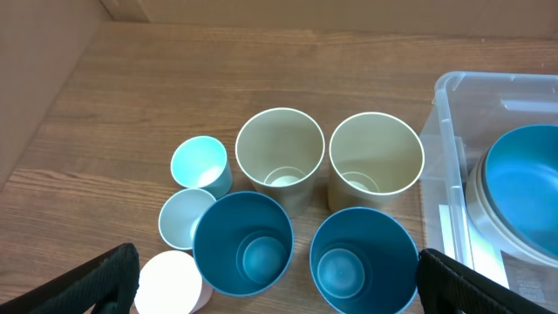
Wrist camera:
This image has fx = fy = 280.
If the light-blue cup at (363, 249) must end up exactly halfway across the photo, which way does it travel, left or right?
left
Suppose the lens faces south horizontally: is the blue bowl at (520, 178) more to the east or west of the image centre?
west
